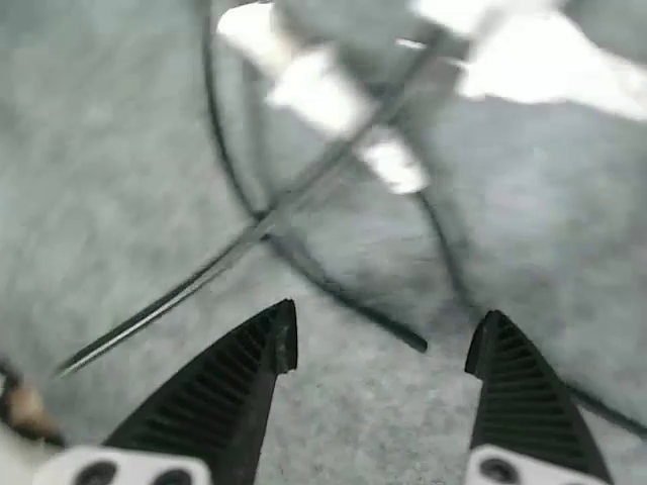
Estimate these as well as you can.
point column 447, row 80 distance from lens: 11.1 centimeters
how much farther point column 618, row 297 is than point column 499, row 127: 2.0 centimeters
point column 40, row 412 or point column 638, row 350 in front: Point column 638, row 350
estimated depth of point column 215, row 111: 13.1 centimeters
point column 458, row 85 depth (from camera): 11.2 centimeters
